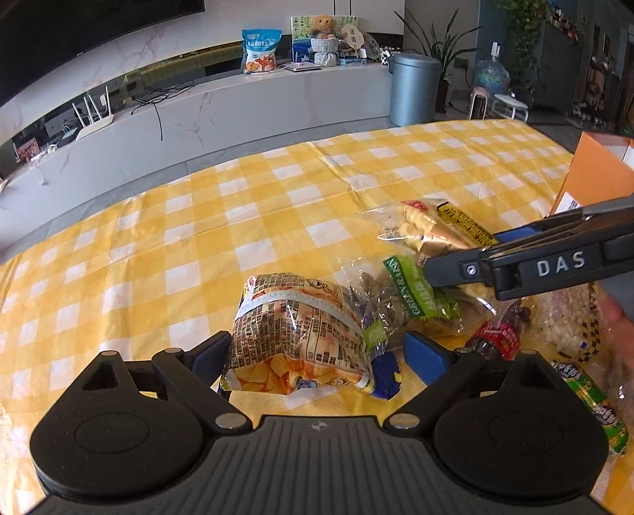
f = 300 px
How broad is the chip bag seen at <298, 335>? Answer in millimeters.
64 millimeters
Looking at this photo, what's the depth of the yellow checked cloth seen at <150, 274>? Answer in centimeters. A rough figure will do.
22 centimeters
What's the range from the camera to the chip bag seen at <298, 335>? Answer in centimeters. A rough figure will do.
13 centimeters
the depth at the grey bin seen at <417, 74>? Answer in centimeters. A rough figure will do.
113 centimeters
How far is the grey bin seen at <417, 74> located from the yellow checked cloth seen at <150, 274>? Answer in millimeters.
1423 millimeters
